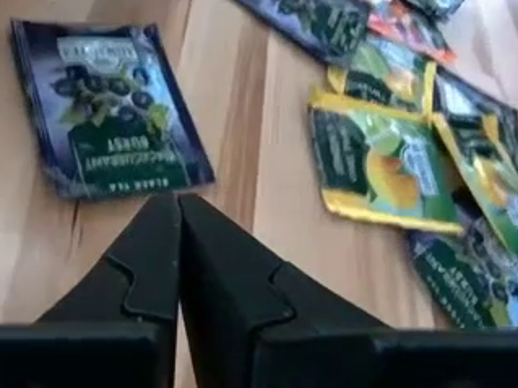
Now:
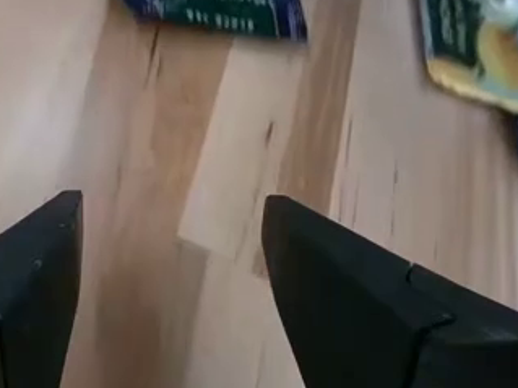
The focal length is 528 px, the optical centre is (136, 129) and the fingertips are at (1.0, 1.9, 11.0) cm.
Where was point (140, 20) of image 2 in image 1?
[65, 199]
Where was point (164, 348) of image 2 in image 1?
out of view
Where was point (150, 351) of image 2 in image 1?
out of view
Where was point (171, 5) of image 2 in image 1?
[95, 183]
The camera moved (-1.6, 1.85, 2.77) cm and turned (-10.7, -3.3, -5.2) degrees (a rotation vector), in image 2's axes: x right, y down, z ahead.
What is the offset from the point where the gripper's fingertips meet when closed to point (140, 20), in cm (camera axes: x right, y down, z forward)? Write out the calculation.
Same point in image 1: (65, 199)
Lens distortion: small
Corrected for the turn = (65, 199) rotated by (10.7, 3.3, 5.2) degrees = (95, 95)
Parallax in y = 95 - 20 = 75 px
Pixels from centre = 95 - 129 = -34 px
Depth = (focal length · move down - pixels from centre · move ahead) / parallax = (528 · 1.85 - (-34) · 2.77) / 75 = (976.8 - (-94.18)) / 75 = 1070.98 / 75 = 14.3 cm
Right of the camera = (x - centre x) · depth / focal length = (140 - 136) · 14.3 / 528 = 0.1 cm
Down from the camera = (y - centre y) · depth / focal length = (20 - 129) · 14.3 / 528 = -3.0 cm
Offset = (right, down, depth) - fingertips = (0.1, -3.0, 14.3) - (1.0, 1.9, 11.0) = (-0.9, -4.9, 3.3) cm
Would the fingertips close on that exact spot? no
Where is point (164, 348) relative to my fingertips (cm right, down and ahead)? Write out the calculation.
Same point in image 1: out of view, so can't triangulate
Estimated depth ≈ 12.1 cm
Right of the camera = (x - centre x) · depth / focal length = (164 - 136) · 12.1 / 528 = 0.6 cm
Down from the camera = (y - centre y) · depth / focal length = (348 - 129) · 12.1 / 528 = 5.0 cm
Offset = (right, down, depth) - fingertips = (0.6, 5.0, 12.1) - (1.0, 1.9, 11.0) = (-0.4, 3.1, 1.1) cm
Would the fingertips close on that exact spot? no
